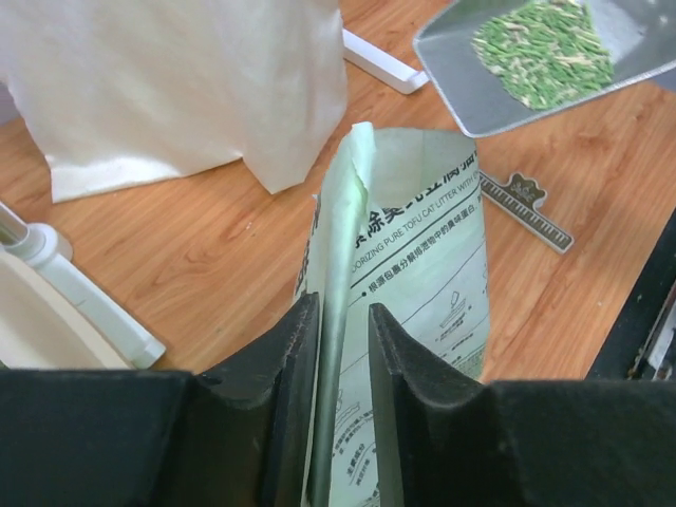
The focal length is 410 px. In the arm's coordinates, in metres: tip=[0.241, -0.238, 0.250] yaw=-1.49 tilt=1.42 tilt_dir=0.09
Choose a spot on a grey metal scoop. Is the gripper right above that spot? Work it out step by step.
Grey metal scoop: at (637, 29)
Where the gripper would land: (342, 308)
Error right in the picture ≈ 0.133 m
Error up in the picture ≈ 0.130 m
Picture right, in the arm's axes = (cos(yaw), sin(yaw)) = (cos(-1.49), sin(-1.49)) = (0.081, -0.997)
Picture up, in the arm's axes = (-sin(yaw), cos(yaw)) = (0.997, 0.081)
Move = error right × picture right + error up × picture up = 0.133 × (0.081, -0.997) + 0.130 × (0.997, 0.081) = (0.140, -0.122) m
Target = tip + move = (0.241, -0.238) + (0.140, -0.122) = (0.381, -0.360) m
Distance to move = √(0.140² + (-0.122)²) = 0.186 m
Lined up (within 0.02 m)? 0.186 ≥ 0.02, so no
